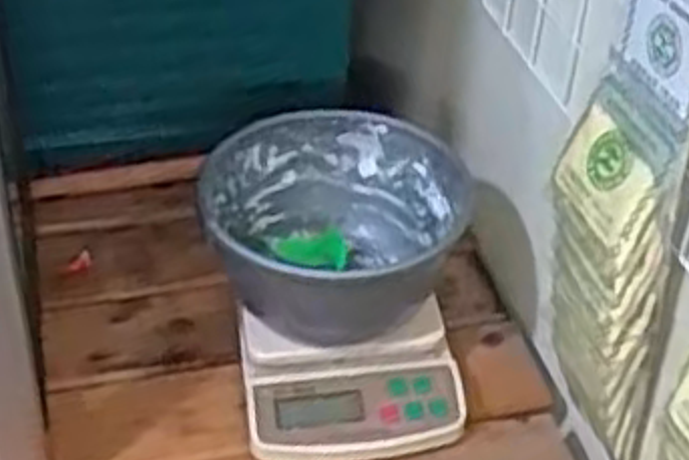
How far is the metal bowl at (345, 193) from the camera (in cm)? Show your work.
Edges: (197, 202), (473, 202)
Actual size ≈ 20.7 cm
Apparent size = 473 − 197 = 276 px
Focal length ≈ 1190 px
Distance = focal length × actual size / apparent size = 1190 × 20.7 / 276 = 89.2 cm
